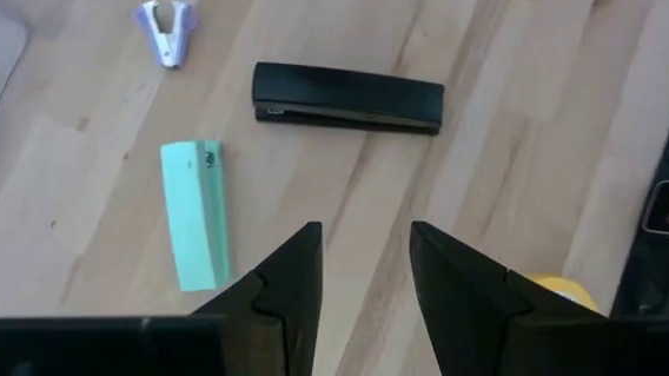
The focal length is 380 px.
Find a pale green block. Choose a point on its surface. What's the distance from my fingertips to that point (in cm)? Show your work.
Where the fingertips would meet: at (364, 234), depth ≈ 11.0 cm
Pale green block: at (193, 180), depth ≈ 27.6 cm
Forward = object depth − fingertip depth = 27.6 − 11.0 = 16.6 cm
Right of the fingertips ≈ -10.8 cm
Down from the fingertips ≈ -1.0 cm
Total distance = √(forward² + right² + down²) = √(16.6² + (-10.8)² + (-1.0)²) = 19.8 cm
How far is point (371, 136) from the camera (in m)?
0.326
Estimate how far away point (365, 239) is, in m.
0.316
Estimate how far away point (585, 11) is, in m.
0.330
